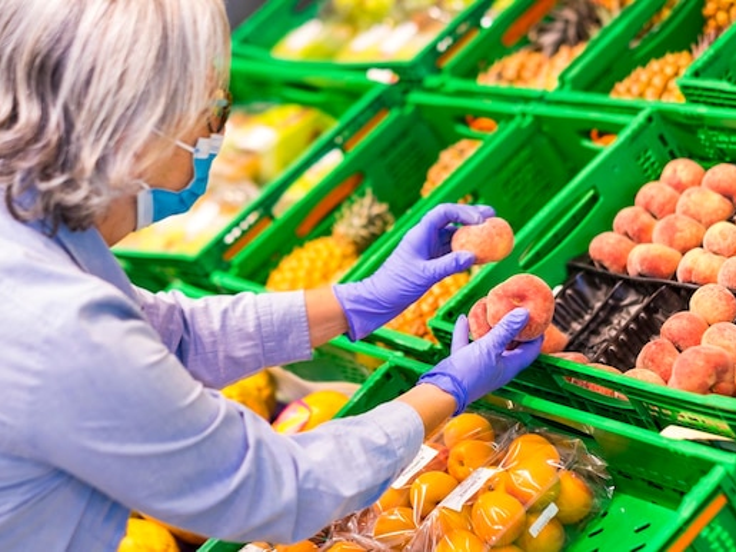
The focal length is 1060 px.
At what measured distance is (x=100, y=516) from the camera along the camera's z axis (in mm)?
1911

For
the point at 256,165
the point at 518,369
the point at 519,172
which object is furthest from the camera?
the point at 256,165

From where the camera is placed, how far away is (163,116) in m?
1.73

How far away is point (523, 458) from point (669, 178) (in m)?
1.03

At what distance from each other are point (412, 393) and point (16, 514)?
2.54 ft

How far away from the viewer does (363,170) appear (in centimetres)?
392

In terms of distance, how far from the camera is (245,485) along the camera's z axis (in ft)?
5.76

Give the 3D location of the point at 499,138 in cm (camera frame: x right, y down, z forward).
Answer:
(43, -45, 344)

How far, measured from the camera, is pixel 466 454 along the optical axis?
2.41m

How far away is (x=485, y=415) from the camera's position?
2563 mm

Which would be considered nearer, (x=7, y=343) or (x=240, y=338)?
(x=7, y=343)

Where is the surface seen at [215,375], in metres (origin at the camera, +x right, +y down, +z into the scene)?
(-0.35, 0.23, 2.42)

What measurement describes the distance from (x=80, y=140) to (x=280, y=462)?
628mm

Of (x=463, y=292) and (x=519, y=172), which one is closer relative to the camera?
(x=463, y=292)

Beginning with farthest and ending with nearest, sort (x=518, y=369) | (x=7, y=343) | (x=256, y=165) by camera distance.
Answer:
(x=256, y=165), (x=518, y=369), (x=7, y=343)

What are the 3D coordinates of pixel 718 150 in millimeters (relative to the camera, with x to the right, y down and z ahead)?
(980, -350, 2955)

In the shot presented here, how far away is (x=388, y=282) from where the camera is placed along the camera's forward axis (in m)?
2.53

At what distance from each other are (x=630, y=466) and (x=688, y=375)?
0.25 meters

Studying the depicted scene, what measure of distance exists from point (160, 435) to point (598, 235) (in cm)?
160

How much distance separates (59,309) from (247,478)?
41cm

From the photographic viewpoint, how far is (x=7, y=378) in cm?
166

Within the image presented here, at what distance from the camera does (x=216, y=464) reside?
5.70 ft

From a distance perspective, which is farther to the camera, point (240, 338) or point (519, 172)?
point (519, 172)
